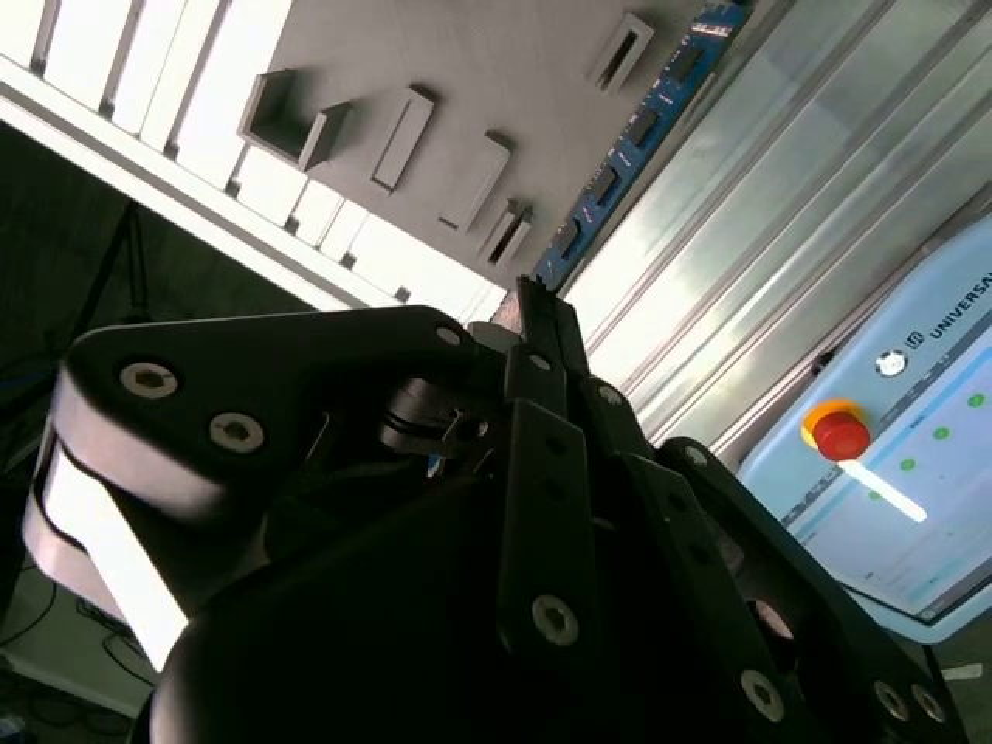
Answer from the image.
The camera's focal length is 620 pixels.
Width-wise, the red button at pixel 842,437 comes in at 0.03 meters.
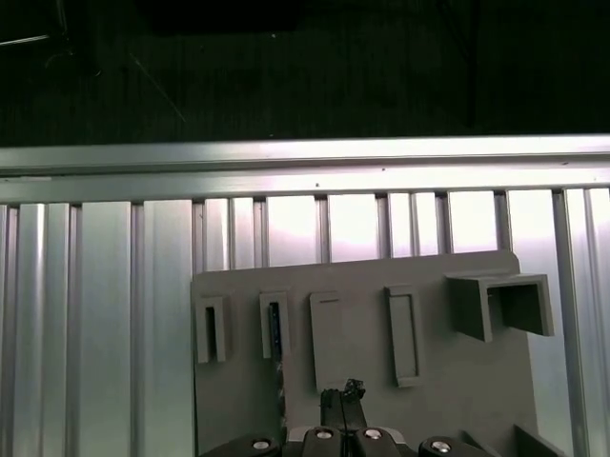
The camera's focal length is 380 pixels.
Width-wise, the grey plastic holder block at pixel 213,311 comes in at 0.02 meters.
